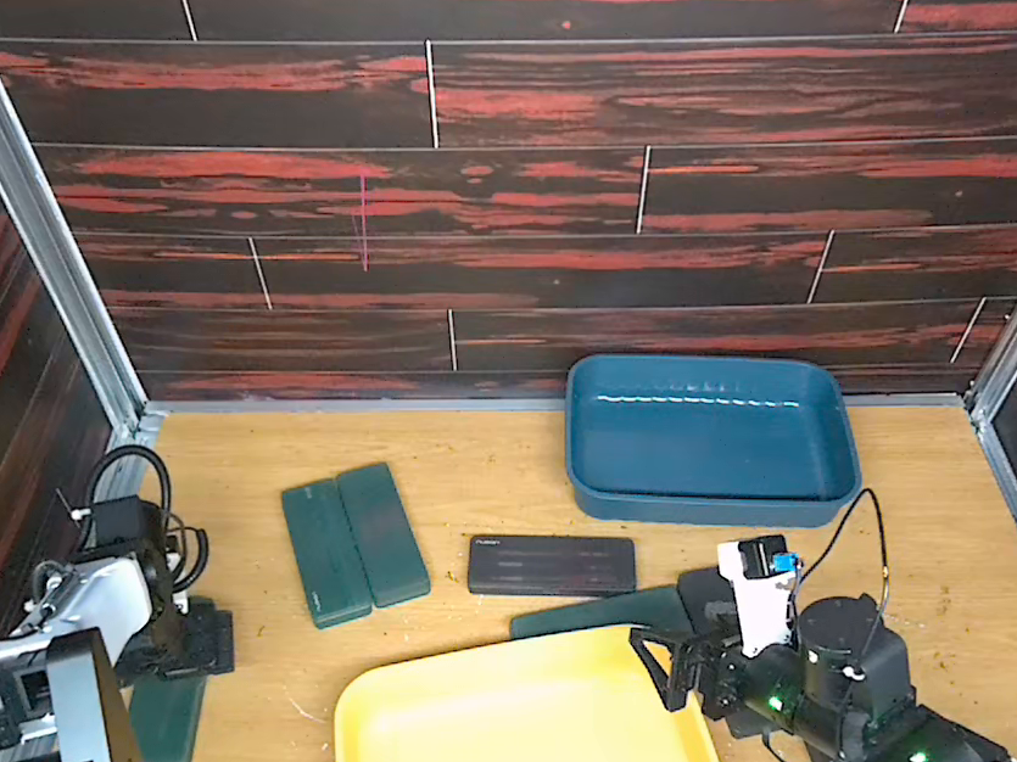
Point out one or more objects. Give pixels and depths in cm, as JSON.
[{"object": "green pencil case", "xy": [394, 572], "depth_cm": 104.9}, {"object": "green pencil case", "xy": [329, 559], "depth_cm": 104.4}, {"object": "teal plastic tray", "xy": [727, 443], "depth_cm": 121.2}]
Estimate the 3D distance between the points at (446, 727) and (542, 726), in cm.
9.9
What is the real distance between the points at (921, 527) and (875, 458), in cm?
11.6
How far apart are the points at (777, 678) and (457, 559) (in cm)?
47.1
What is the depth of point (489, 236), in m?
1.035
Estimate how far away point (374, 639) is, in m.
1.008
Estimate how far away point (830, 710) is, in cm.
62.8
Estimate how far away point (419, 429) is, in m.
1.203
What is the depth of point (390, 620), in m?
1.021
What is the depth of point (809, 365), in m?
1.160
